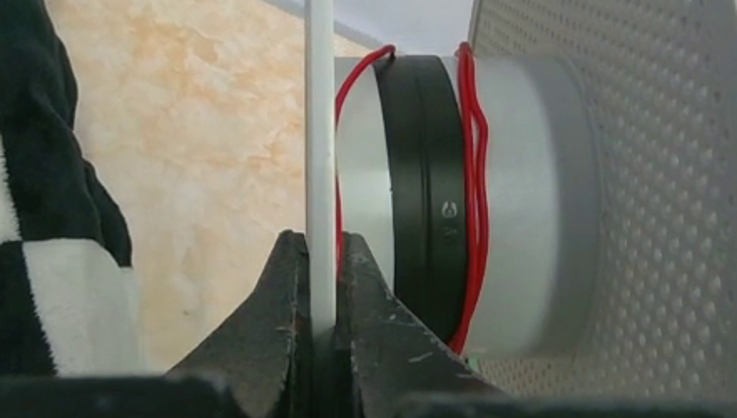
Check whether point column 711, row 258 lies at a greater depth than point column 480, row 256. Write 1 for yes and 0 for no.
0
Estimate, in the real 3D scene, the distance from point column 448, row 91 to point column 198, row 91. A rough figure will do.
16 inches
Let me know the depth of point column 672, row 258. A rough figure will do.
5 inches
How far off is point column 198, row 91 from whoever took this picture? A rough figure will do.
22 inches
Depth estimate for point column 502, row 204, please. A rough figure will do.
6 inches
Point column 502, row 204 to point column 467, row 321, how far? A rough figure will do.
1 inch
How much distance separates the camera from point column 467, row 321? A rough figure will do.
6 inches
